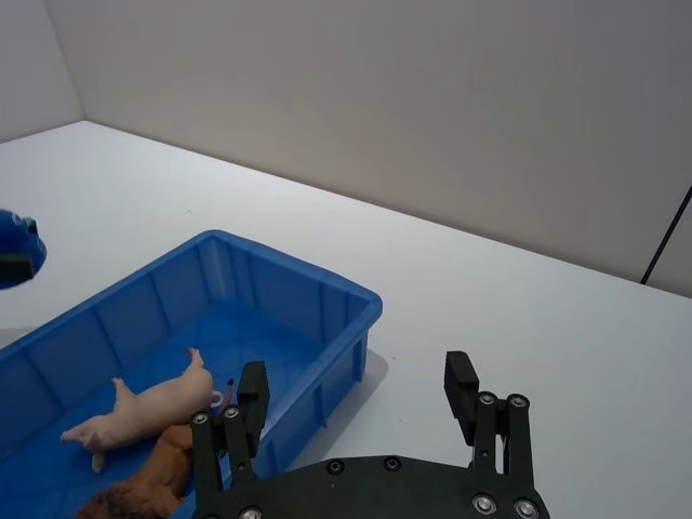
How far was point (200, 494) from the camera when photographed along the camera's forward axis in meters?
0.123

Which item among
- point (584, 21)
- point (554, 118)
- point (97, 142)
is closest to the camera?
point (584, 21)

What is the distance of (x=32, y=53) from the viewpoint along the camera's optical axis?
0.716 meters

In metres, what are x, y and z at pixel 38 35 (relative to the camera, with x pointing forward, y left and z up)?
(0.715, 0.517, 0.381)

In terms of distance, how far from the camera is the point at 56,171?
0.635 metres

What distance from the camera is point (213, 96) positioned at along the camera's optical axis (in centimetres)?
61.9

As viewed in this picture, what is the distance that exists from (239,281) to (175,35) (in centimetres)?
42.7

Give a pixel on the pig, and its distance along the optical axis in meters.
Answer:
(152, 406), 0.273 meters

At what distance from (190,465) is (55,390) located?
113mm

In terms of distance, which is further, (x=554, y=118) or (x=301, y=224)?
(x=301, y=224)

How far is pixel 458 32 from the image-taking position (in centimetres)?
40.9

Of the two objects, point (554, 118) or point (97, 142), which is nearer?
point (554, 118)

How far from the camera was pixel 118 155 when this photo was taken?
684mm

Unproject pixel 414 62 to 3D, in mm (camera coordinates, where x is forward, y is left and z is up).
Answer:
(445, -74, 208)

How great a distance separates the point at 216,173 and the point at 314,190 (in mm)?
158

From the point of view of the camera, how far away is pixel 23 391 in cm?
26.9

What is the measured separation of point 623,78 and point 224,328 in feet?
1.319

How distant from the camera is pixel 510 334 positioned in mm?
367
